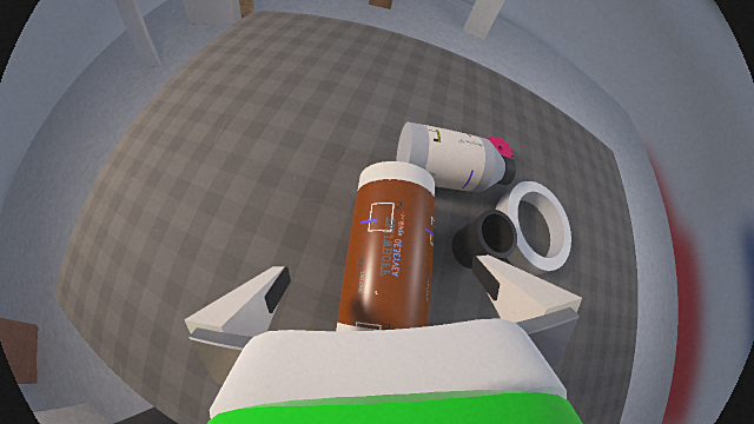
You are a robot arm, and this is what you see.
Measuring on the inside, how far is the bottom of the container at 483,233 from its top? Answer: Around 38 mm.
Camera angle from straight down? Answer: Around 24°.
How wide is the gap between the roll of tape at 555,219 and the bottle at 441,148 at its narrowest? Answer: Around 7 mm.
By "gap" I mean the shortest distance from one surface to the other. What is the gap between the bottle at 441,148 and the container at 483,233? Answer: Around 29 mm.
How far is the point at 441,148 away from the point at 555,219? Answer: Around 177 mm.
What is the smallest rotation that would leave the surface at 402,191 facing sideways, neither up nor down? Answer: Around 86°.
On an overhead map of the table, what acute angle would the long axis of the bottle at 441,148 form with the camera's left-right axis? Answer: Around 2°.
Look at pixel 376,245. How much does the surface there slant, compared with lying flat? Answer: Around 28°.
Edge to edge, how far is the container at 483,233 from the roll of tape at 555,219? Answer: Around 15 mm.
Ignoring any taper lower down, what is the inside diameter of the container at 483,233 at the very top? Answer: Around 33 mm.
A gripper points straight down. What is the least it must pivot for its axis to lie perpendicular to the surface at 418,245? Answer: Around 24°.
